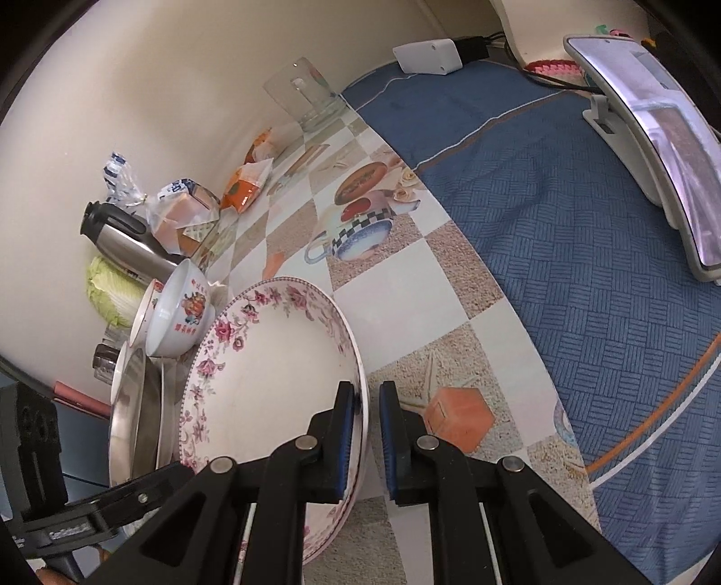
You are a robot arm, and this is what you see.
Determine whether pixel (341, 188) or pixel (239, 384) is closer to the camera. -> Pixel (239, 384).
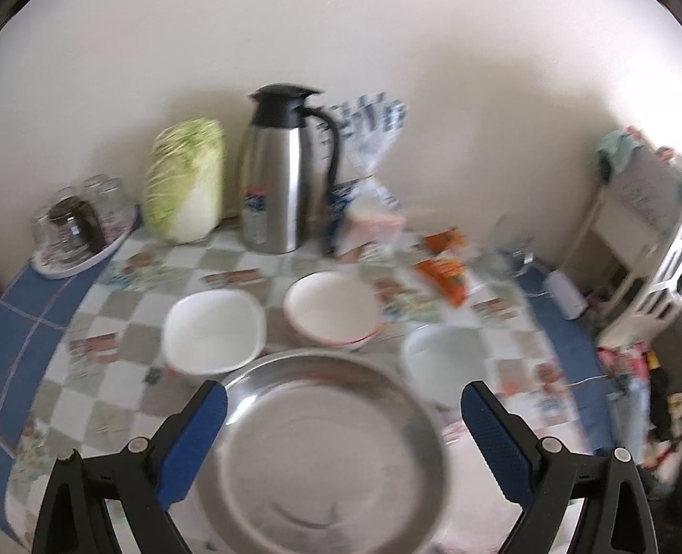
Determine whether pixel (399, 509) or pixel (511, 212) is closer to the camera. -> Pixel (399, 509).
